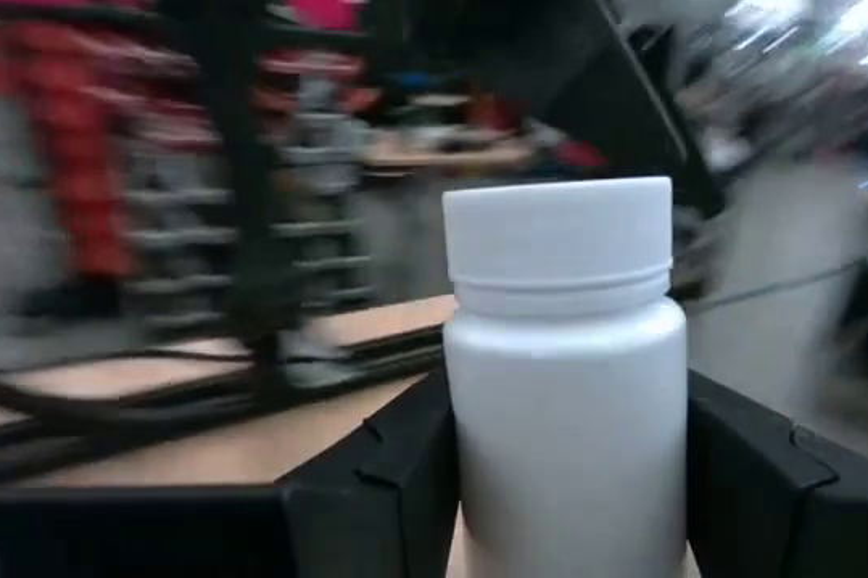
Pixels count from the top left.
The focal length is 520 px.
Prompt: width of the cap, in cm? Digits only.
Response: 1.5

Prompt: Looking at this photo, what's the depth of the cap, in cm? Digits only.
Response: 7.4

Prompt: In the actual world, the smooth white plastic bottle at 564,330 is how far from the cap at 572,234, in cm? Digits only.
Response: 1.4

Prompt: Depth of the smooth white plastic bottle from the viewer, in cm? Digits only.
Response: 7.7

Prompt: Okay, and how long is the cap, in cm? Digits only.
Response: 3.6

